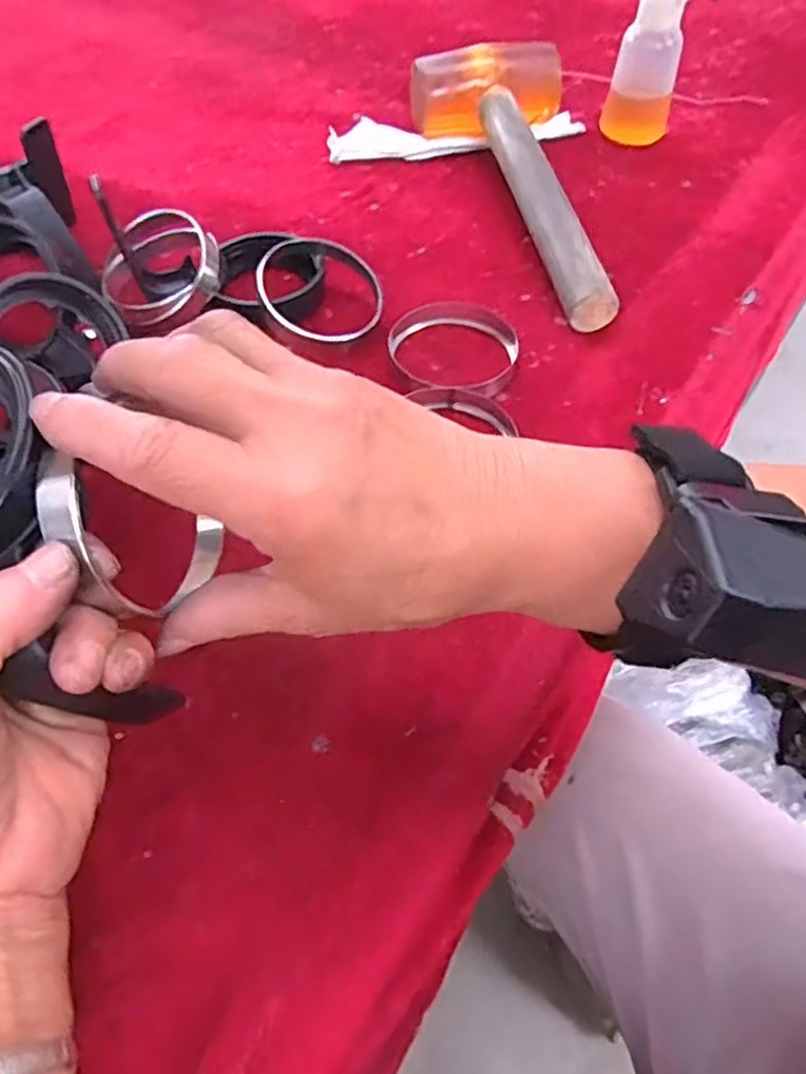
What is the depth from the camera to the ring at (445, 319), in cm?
39.3
